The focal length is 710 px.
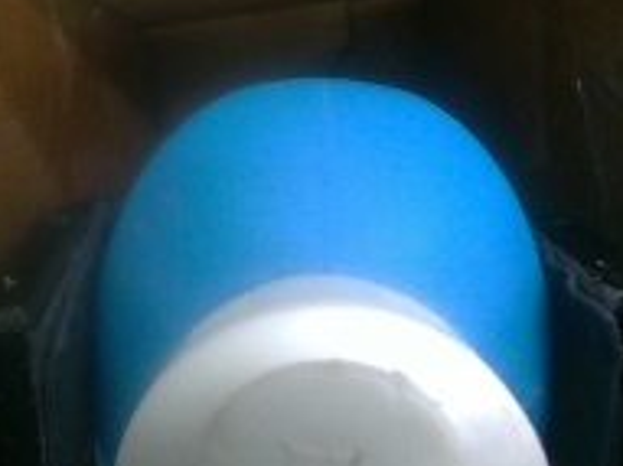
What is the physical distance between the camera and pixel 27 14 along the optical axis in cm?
12.8

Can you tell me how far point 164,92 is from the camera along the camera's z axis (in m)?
0.232

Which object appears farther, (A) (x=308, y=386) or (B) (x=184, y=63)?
(B) (x=184, y=63)

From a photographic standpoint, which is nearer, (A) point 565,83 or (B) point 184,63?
(A) point 565,83

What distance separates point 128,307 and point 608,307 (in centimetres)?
5.1

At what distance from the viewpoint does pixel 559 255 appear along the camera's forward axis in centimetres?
8.8

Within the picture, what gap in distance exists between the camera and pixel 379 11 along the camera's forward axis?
9.09 inches

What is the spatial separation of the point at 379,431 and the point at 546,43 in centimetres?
9.0

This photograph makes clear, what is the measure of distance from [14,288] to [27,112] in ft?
0.198

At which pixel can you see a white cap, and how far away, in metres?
[331, 454], 0.056 metres

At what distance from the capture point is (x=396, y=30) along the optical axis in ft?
0.765

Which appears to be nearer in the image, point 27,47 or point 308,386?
point 308,386

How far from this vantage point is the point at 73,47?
0.492ft

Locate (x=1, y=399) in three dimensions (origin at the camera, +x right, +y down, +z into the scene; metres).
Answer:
(-0.031, 0.017, 0.068)

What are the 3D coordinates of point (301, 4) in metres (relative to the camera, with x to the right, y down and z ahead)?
(-0.004, -0.074, 0.226)

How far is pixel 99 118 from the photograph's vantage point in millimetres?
165

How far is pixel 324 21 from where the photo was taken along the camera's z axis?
232mm

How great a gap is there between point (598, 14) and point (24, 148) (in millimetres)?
95
